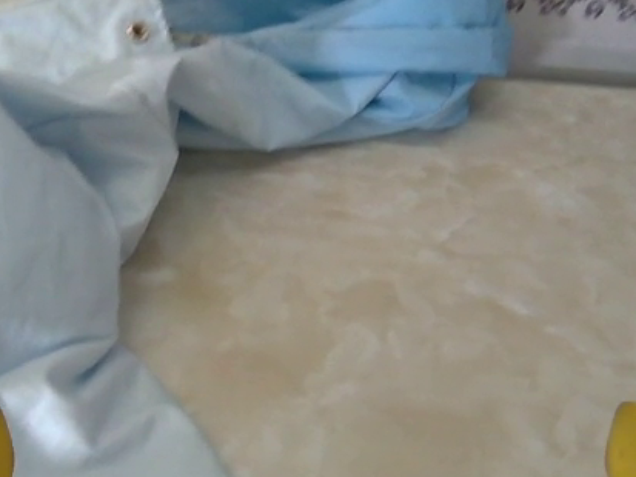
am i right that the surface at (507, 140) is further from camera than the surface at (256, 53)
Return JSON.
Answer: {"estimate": true}
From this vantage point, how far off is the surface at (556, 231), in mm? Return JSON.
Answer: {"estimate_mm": 333}
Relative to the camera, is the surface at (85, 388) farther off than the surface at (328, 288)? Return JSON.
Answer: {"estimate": false}
